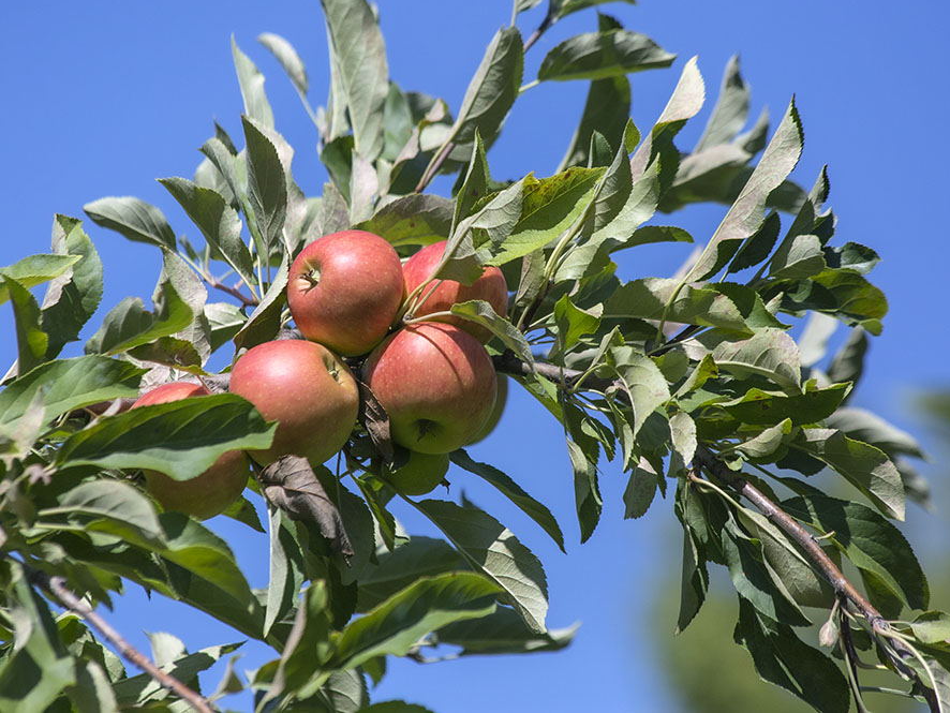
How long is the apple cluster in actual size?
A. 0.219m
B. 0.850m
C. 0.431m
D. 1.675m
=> A. 0.219m
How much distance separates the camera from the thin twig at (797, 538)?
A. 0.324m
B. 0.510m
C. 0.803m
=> C. 0.803m
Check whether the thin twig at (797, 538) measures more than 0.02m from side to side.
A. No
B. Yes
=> A. No
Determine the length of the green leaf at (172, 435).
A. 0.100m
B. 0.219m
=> A. 0.100m
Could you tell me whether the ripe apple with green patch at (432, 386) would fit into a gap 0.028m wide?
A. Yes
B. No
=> B. No
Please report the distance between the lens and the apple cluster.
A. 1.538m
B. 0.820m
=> B. 0.820m
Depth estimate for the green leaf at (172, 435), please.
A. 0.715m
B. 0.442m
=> A. 0.715m
